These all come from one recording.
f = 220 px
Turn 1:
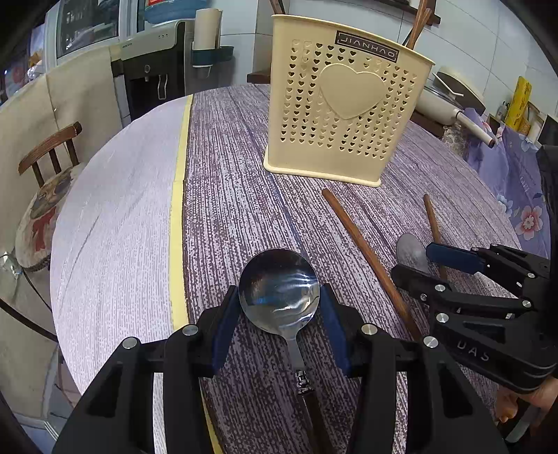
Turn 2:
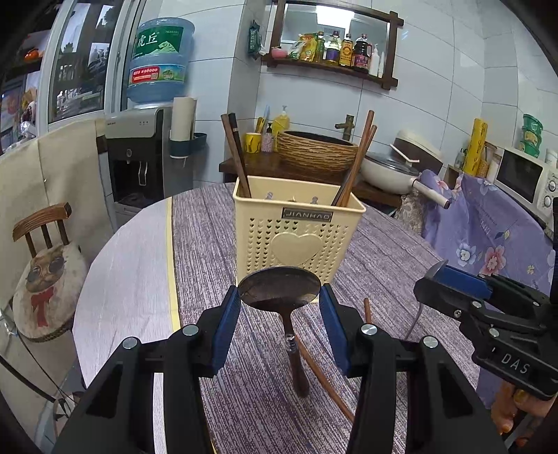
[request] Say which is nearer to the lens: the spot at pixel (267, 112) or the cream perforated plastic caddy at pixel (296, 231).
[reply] the cream perforated plastic caddy at pixel (296, 231)
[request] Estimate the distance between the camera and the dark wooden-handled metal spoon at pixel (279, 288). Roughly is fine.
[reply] 0.11 m
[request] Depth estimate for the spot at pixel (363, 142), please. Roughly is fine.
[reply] 0.24 m
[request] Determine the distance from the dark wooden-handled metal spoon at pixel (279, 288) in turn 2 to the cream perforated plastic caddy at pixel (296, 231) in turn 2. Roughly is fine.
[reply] 0.12 m
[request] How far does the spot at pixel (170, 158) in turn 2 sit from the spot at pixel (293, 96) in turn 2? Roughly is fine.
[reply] 0.76 m
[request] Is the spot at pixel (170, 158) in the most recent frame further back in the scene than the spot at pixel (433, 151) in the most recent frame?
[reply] no
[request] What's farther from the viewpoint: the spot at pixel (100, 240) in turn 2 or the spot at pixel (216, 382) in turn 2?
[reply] the spot at pixel (100, 240) in turn 2
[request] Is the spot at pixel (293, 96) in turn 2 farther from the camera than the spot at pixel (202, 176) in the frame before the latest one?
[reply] yes
